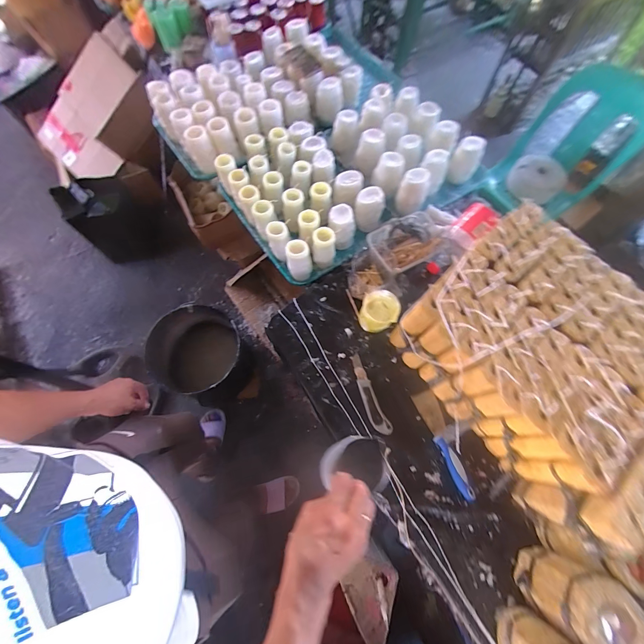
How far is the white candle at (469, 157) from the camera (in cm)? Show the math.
Edge pixels: (477, 136), (453, 184)
Actual size across the view ≈ 15.7 cm
Size in the image = sqrt((477 - 453)^2 + (184 - 136)^2) = 54 px
Focal length ≈ 310 px
Distance from the camera = focal length * actual size / size in the image = 310 * 15.7 / 54 = 90.1 cm
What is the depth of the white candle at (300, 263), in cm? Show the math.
Edge pixels: (295, 239), (302, 281)
Actual size across the view ≈ 10.9 cm
Size in the image = sqrt((302 - 295)^2 + (281 - 239)^2) = 43 px
Distance from the camera = focal length * actual size / size in the image = 310 * 10.9 / 43 = 78.6 cm
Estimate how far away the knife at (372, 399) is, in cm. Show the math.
Edge pixels: (351, 357), (389, 435)
Actual size across the view ≈ 18.9 cm
Size in the image = sqrt((389 - 351)^2 + (435 - 357)^2) = 87 px
Distance from the camera = focal length * actual size / size in the image = 310 * 18.9 / 87 = 67.3 cm
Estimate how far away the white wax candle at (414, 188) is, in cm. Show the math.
Edge pixels: (421, 166), (401, 215)
Actual size across the view ≈ 14.4 cm
Size in the image = sqrt((421 - 401)^2 + (215 - 166)^2) = 53 px
Distance from the camera = focal length * actual size / size in the image = 310 * 14.4 / 53 = 84.2 cm
